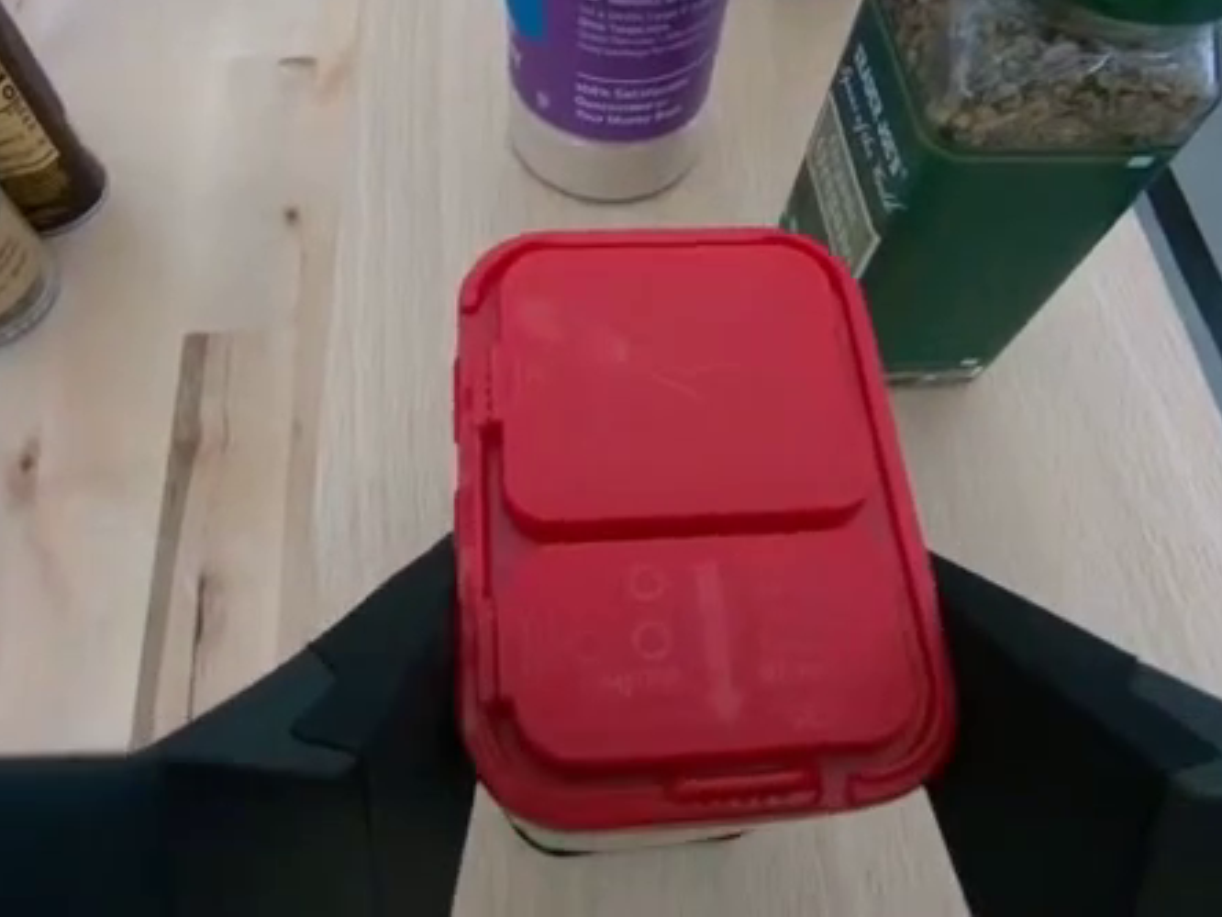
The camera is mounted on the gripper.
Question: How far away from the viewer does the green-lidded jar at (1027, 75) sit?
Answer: about 119 mm

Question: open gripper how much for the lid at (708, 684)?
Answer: about 46 mm

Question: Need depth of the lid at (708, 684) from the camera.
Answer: about 81 mm

